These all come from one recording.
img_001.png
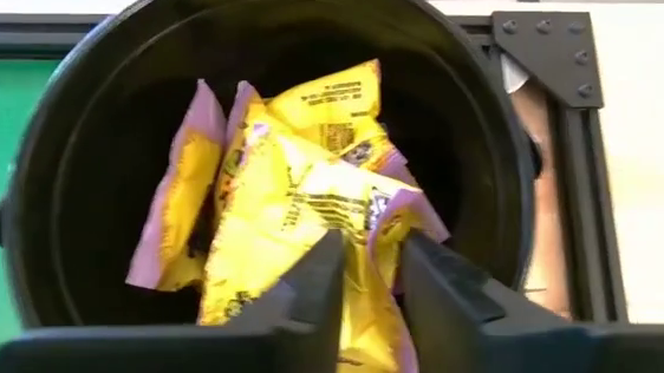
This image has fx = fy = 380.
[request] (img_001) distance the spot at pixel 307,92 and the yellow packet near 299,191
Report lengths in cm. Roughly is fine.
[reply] 4
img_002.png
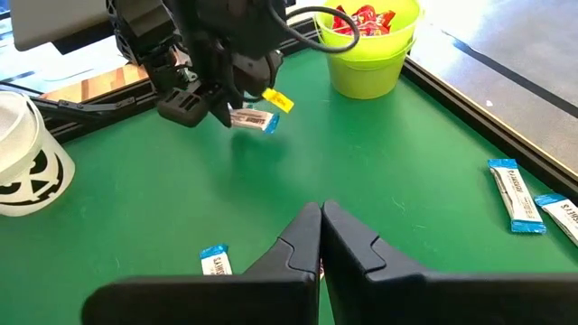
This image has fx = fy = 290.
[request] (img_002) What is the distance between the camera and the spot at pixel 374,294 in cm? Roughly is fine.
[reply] 5
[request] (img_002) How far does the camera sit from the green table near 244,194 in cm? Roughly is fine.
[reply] 39
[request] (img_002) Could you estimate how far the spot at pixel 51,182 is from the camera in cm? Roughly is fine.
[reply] 40
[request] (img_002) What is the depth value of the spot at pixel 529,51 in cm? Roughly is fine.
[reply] 185
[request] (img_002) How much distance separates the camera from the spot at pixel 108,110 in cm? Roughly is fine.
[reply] 49
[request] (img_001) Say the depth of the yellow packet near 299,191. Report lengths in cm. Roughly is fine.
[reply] 12
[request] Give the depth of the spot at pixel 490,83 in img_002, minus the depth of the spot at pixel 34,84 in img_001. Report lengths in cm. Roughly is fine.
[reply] 148
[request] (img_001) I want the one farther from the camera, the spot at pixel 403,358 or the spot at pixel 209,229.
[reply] spot at pixel 209,229
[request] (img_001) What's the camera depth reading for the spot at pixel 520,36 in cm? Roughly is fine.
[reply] 22
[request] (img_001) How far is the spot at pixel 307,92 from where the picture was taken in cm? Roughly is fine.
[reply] 14
